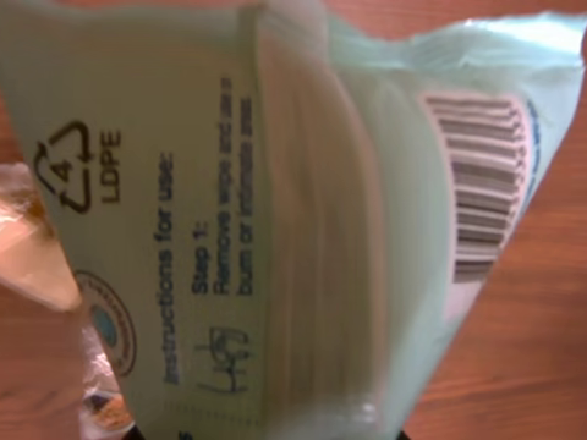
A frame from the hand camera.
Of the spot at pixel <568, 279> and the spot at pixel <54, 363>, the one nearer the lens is the spot at pixel <54, 363>.
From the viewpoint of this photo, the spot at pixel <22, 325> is 30 centimetres away.
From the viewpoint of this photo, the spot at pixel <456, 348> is 38 centimetres away.
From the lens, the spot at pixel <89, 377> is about 32 centimetres away.
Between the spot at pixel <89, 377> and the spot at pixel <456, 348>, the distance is 33 centimetres.
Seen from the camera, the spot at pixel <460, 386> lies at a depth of 39 centimetres.
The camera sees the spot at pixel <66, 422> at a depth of 33 centimetres.
